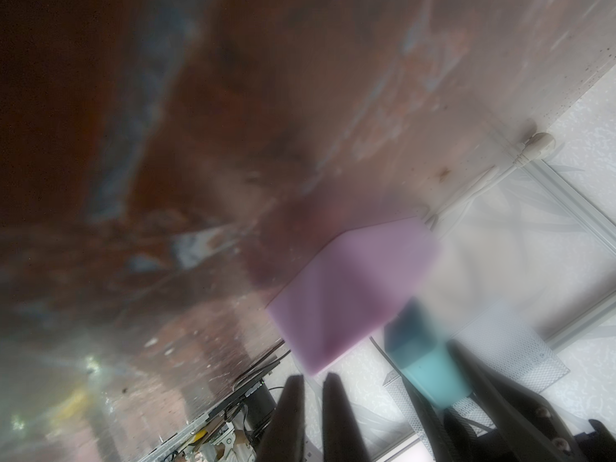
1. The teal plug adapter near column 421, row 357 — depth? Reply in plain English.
From the viewpoint of this photo, the teal plug adapter near column 421, row 357 is 148 mm away.
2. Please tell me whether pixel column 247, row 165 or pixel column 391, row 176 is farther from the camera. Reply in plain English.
Comparing how far pixel column 247, row 165 and pixel column 391, row 176 are from the camera, the farther is pixel column 391, row 176.
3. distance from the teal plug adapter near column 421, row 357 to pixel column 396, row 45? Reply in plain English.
Measured point to point, the teal plug adapter near column 421, row 357 and pixel column 396, row 45 are 150 mm apart.
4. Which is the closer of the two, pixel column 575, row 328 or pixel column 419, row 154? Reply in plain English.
Looking at pixel column 575, row 328 and pixel column 419, row 154, the camera sits closer to pixel column 419, row 154.
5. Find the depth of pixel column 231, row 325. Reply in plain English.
The distance between the lens and pixel column 231, row 325 is 98 mm.
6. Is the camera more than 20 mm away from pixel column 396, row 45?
Yes.
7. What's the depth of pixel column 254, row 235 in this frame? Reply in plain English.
Along the camera's viewing axis, pixel column 254, row 235 is 54 mm out.
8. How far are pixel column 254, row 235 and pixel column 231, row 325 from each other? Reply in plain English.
The real-world distance between pixel column 254, row 235 and pixel column 231, row 325 is approximately 56 mm.
